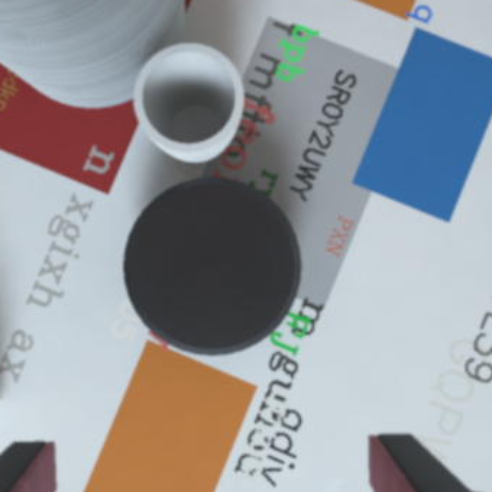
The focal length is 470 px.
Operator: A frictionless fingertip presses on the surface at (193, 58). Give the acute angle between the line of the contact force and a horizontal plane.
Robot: 4°.
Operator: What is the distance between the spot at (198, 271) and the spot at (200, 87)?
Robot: 93 mm.
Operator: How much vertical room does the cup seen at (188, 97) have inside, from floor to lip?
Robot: 53 mm.
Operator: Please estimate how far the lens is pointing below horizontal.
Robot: 87°.
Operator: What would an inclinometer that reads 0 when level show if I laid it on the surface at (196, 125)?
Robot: 0°.
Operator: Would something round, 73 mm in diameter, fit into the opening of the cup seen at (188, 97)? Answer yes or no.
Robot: No.
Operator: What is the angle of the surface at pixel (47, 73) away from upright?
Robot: 3°.
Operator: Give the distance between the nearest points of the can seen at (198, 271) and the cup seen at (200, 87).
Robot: 9 mm.
